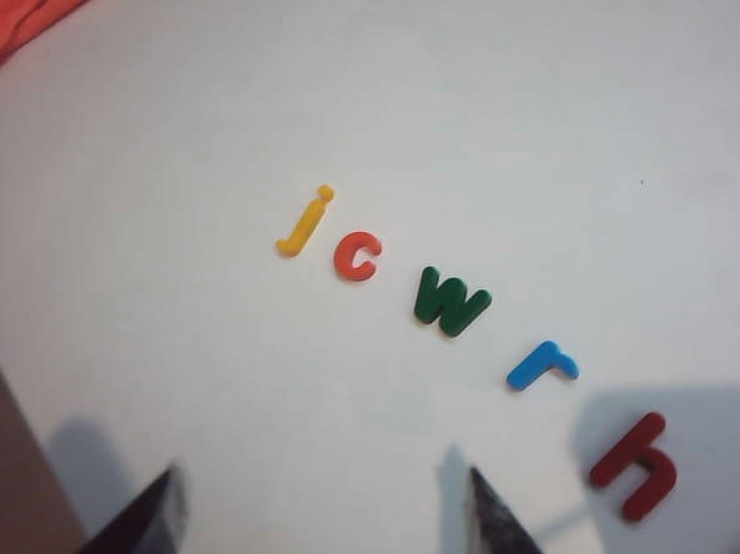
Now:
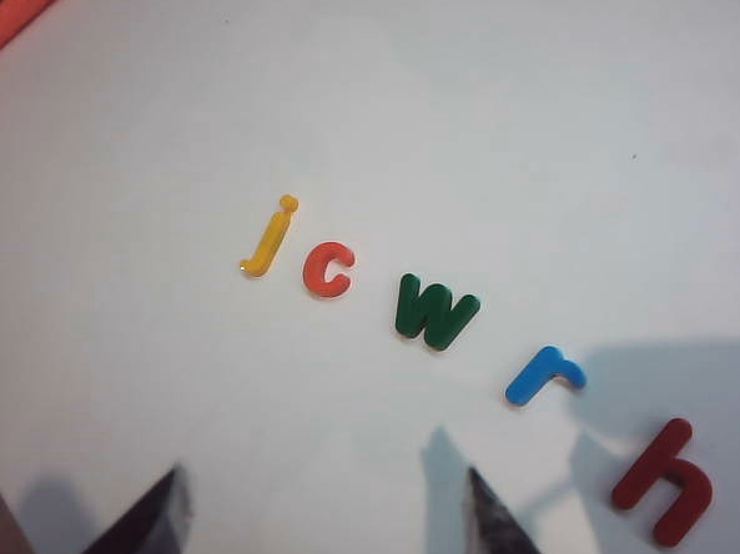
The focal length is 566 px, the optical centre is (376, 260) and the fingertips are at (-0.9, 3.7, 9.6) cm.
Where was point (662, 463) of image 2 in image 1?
[636, 450]
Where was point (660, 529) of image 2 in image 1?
[629, 507]
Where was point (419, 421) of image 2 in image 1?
[428, 399]
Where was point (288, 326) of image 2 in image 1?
[316, 304]
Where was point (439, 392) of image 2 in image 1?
[448, 375]
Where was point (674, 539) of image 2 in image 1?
[639, 516]
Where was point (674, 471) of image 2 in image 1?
[645, 457]
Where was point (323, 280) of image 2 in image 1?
[351, 265]
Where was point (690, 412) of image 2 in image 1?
[665, 408]
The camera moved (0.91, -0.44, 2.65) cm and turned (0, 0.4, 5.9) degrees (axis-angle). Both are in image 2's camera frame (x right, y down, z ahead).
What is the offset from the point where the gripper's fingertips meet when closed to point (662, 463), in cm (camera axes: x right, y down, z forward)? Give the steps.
Same point in image 1: (636, 450)
Lens distortion: small
With the camera's turn undone = (636, 450) rotated by (0, -0.4, -5.9) degrees = (649, 422)
Parallax in y = 422 - 463 = -41 px
Pixels from centre = 422 - 260 = 162 px
Depth = (focal length * move down - pixels from centre * move ahead) / parallax = (566 * (-0.44) - 162 * 2.65) / (-41) = (-249.04 - 429.3) / (-41) = -678.34 / (-41) = 16.5 cm
Right of the camera = (x - centre x) * depth / focal length = (662 - 376) * 16.5 / 566 = 8.3 cm
Down from the camera = (y - centre y) * depth / focal length = (463 - 260) * 16.5 / 566 = 5.9 cm
Offset = (right, down, depth) - fingertips = (8.3, 5.9, 16.5) - (-0.9, 3.7, 9.6) = (9.2, 2.2, 6.9) cm
If I closed now, would that point be between the fingertips? no
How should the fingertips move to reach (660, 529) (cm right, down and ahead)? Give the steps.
Same point in image 1: (629, 507)
Lens distortion: small
With the camera's turn undone = (629, 507) rotated by (0, -0.4, -5.9) degrees = (648, 479)
Parallax in y = 479 - 529 = -50 px
Pixels from centre = 479 - 260 = 219 px
Depth = (focal length * move down - pixels from centre * move ahead) / parallax = (566 * (-0.44) - 219 * 2.65) / (-50) = (-249.04 - 580.35) / (-50) = -829.39 / (-50) = 16.6 cm
Right of the camera = (x - centre x) * depth / focal length = (660 - 376) * 16.6 / 566 = 8.3 cm
Down from the camera = (y - centre y) * depth / focal length = (529 - 260) * 16.6 / 566 = 7.9 cm
Offset = (right, down, depth) - fingertips = (8.3, 7.9, 16.6) - (-0.9, 3.7, 9.6) = (9.2, 4.2, 7.0) cm
If I closed now, would that point be between the fingertips? no
